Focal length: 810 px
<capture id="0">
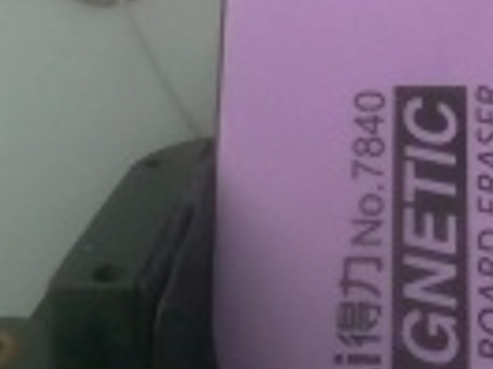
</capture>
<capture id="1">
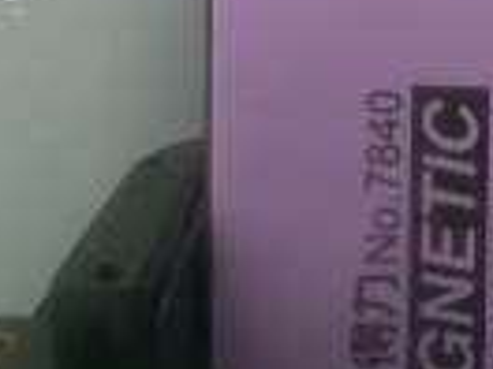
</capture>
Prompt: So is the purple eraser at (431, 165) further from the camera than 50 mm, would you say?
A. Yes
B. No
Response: A. Yes

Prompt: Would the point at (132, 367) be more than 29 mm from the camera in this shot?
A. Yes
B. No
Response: A. Yes

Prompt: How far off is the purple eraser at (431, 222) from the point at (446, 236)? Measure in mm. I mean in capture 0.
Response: 2 mm.

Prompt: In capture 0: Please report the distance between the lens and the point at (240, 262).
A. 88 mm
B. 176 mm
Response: A. 88 mm

